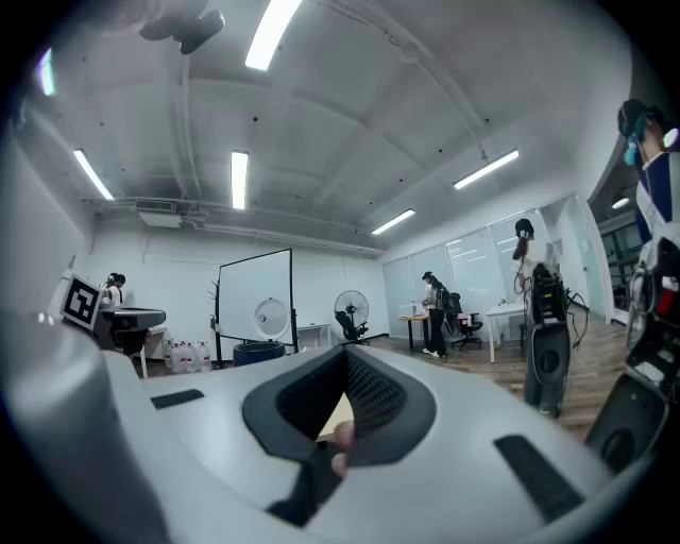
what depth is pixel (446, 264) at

About 11.6 feet

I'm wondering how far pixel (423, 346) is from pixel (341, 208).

About 13.6 feet

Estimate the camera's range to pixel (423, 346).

About 10.5 feet

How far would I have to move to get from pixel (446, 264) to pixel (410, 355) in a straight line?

About 7.6 feet

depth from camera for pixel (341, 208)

About 14.5 feet

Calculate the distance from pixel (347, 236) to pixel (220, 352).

About 14.0 feet

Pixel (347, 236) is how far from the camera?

About 16.2 feet

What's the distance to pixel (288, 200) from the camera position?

About 12.4 feet

